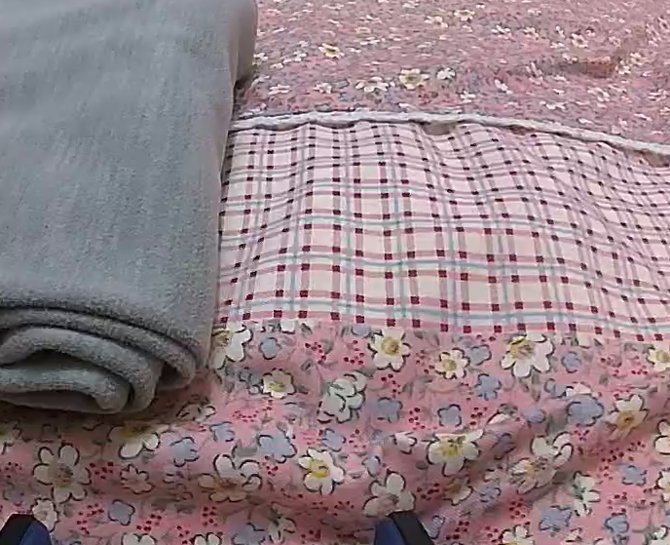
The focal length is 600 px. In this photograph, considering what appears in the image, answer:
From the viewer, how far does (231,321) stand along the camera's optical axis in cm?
13.0

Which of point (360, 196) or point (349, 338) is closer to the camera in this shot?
point (349, 338)

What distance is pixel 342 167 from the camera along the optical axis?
17.0 cm

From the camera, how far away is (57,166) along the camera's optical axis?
0.406 ft

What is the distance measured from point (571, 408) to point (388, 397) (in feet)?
0.135

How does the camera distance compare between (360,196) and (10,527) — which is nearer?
(10,527)

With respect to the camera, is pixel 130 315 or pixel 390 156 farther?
pixel 390 156

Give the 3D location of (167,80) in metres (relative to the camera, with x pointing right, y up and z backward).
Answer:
(-0.042, 0.052, -0.149)

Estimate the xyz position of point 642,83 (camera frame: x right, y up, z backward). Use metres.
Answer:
(0.137, 0.086, -0.230)

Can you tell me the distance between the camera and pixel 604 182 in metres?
0.178

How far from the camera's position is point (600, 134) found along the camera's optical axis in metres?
0.197

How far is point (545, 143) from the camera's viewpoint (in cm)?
18.7

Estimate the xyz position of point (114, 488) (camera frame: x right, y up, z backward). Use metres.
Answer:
(-0.042, -0.042, -0.105)

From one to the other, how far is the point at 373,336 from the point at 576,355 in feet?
0.156

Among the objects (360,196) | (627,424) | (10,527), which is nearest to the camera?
(10,527)

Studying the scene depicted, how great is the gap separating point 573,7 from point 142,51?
0.796 ft

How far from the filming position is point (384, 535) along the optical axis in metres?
0.102

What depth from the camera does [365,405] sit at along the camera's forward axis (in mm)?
120

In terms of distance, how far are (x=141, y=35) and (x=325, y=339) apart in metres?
0.108

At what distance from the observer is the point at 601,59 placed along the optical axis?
0.242 m

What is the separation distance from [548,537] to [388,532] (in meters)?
0.036

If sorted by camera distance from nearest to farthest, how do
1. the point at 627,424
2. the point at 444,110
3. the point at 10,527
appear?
1. the point at 10,527
2. the point at 627,424
3. the point at 444,110

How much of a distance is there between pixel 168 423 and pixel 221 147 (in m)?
0.076
